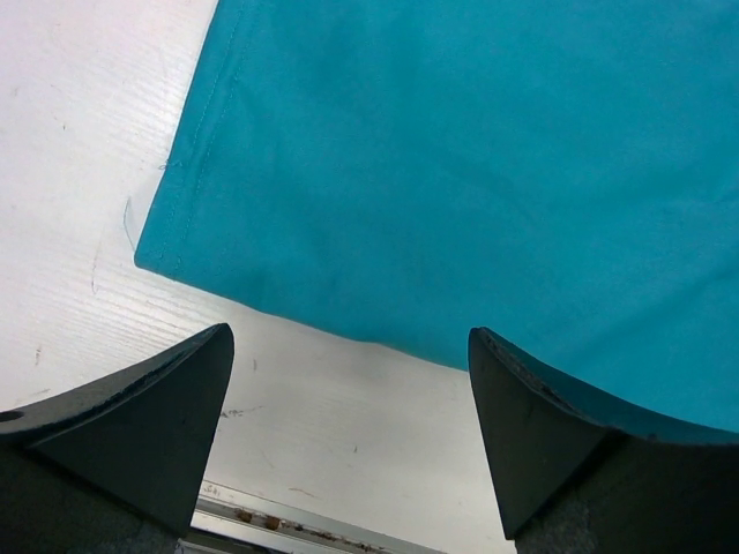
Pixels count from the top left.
does the camera sit more than 20cm from the point at [535, 414]
no
does the camera sit more than 13cm from the point at [237, 420]
yes
does the camera sit more than 10cm from the point at [379, 306]
yes
does the camera sit more than 3.6cm from the point at [39, 471]
yes
does the camera sit more than 12cm from the point at [606, 511]
no
